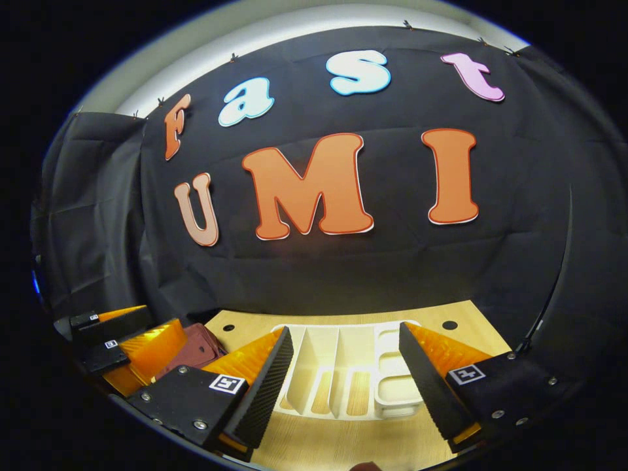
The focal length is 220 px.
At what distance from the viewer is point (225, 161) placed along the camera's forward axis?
615 mm

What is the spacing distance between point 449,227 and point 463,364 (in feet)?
1.74

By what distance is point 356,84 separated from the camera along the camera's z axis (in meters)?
0.44

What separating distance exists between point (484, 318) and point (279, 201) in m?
0.80

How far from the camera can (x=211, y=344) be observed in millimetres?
487

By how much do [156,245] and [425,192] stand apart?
3.605 ft

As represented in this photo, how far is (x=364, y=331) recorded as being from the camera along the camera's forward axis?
413 mm

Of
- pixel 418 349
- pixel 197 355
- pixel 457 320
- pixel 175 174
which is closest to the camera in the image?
pixel 418 349

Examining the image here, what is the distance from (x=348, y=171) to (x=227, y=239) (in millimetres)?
476

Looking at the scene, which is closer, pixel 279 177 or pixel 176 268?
pixel 279 177

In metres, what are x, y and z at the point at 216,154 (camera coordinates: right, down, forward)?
(-0.344, -0.315, 0.620)

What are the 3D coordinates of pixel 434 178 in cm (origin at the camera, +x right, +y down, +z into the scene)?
(30.8, -17.2, 46.0)

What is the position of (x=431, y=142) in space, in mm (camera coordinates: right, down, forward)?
(296, -277, 431)

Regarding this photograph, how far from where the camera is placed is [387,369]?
292mm

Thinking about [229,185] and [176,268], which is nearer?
[229,185]

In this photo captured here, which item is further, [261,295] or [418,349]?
[261,295]

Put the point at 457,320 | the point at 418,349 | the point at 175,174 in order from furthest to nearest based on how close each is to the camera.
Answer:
the point at 175,174 → the point at 457,320 → the point at 418,349

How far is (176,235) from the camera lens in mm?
797

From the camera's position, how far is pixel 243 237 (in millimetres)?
675

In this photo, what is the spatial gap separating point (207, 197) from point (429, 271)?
2.588ft

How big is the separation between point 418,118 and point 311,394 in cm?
84.1

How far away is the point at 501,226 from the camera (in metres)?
0.44

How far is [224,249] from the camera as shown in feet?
2.35
